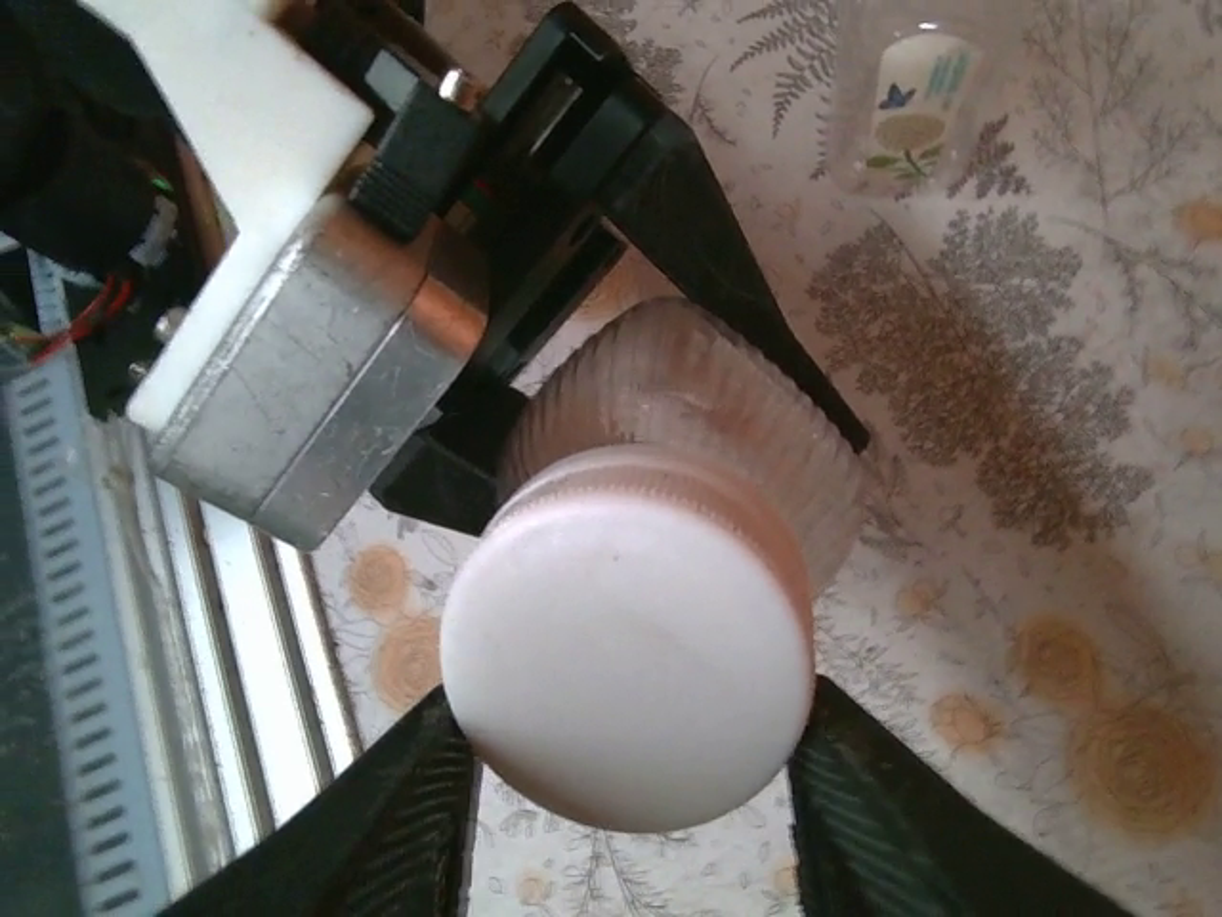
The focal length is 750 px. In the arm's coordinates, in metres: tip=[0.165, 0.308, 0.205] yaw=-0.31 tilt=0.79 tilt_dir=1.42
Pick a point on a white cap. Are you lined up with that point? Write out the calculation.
White cap: at (621, 660)
Where the gripper would land if lowered straight down: (629, 714)
Gap right in the image ≈ 0.001 m
Gap up in the image ≈ 0.006 m
Image right, in the arm's axes = (cos(yaw), sin(yaw)) = (cos(-0.31), sin(-0.31)) = (0.952, -0.305)
Image up, in the arm's axes = (-sin(yaw), cos(yaw)) = (0.305, 0.952)
Move = gap right · image right + gap up · image up = 0.001 · (0.952, -0.305) + 0.006 · (0.305, 0.952) = (0.003, 0.005) m
Goal = tip + move = (0.165, 0.308) + (0.003, 0.005) = (0.168, 0.313) m
Distance to move = √(0.003² + 0.005²) = 0.006 m
Lined up (within 0.02 m)? 0.006 < 0.02, so yes
